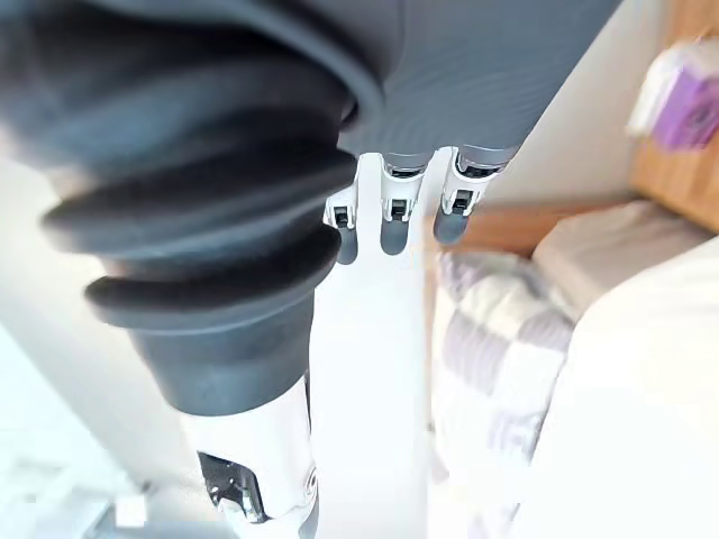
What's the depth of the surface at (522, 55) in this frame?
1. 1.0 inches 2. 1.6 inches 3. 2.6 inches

3

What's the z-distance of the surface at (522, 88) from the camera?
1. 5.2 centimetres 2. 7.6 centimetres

2

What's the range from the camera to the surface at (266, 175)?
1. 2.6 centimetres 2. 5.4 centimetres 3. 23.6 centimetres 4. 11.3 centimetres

2

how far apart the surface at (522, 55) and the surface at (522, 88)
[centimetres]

1.0 centimetres

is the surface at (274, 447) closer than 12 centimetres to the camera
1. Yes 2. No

1

